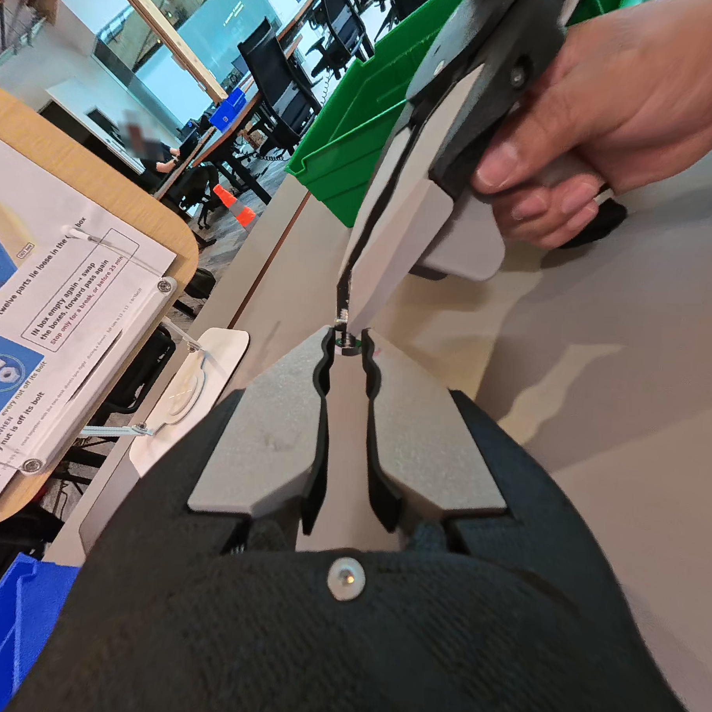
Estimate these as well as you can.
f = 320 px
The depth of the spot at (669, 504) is 13 cm.
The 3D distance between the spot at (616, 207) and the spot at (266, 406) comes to 20 cm.
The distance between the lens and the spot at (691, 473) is 13 cm.
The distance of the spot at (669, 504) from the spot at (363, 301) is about 15 cm.
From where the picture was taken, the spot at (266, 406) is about 9 cm away.
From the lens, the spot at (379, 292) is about 13 cm away.
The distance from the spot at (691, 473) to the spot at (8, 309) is 47 cm.
